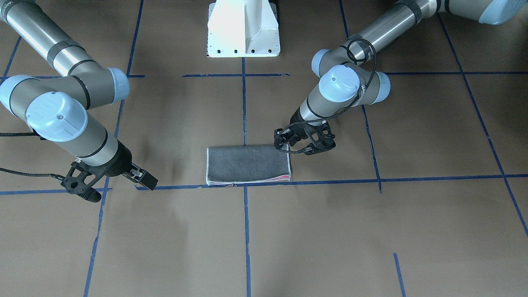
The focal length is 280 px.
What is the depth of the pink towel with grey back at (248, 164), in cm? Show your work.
Endpoints: (247, 146), (249, 183)
Actual span ≈ 11.4 cm
Apparent span = √((249 − 247)² + (183 − 146)²) = 37 px
Distance = focal length × actual span / apparent span = 280 × 11.4 / 37 = 86.3 cm
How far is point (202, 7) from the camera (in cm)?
112.3
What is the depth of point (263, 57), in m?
1.028
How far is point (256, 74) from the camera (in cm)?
100.4
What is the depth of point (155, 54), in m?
1.015
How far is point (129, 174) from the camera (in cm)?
63.7
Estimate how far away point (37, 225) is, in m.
0.764
